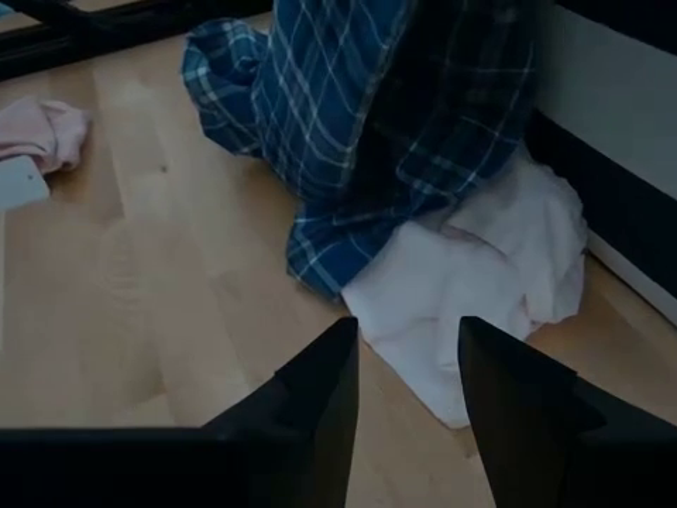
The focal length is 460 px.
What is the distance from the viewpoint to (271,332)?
281 mm

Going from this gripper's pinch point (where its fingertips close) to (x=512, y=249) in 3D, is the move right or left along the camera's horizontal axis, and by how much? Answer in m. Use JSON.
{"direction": "right", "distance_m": 0.075}

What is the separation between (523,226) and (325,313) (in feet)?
0.420

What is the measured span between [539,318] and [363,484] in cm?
12.2

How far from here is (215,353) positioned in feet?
0.903

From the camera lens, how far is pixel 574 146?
0.253m

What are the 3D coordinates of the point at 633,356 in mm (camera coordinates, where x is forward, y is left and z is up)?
(250, -169, -58)

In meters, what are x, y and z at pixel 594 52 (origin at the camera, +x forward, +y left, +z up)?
(0.210, -0.122, 0.096)

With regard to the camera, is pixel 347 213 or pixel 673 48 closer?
pixel 673 48

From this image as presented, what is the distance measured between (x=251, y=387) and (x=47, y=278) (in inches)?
6.87

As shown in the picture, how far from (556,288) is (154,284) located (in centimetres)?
25.0

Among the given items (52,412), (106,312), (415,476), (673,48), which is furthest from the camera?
(106,312)

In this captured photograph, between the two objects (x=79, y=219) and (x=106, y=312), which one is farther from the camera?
(x=79, y=219)

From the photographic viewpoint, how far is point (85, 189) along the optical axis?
0.382 meters

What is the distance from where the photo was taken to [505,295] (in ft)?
0.757

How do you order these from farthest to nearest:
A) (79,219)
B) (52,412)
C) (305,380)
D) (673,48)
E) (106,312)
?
(79,219) → (106,312) → (52,412) → (673,48) → (305,380)

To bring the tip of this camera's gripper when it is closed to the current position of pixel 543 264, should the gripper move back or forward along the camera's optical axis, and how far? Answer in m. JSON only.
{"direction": "forward", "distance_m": 0.122}

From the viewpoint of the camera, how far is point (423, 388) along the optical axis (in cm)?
24.5

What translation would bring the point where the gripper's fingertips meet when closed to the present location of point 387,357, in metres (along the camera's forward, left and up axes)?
(0.150, -0.011, -0.039)

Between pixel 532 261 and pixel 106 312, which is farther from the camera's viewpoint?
pixel 106 312

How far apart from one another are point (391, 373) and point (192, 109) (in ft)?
1.070

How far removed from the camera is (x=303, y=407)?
0.064 m

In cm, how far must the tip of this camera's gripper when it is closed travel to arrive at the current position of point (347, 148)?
12.7

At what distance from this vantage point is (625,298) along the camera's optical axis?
27.4 centimetres

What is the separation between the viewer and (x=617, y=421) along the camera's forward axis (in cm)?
5.8

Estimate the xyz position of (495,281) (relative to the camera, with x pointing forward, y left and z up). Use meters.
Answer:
(0.234, -0.082, -0.014)

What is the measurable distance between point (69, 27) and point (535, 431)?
24.07 inches
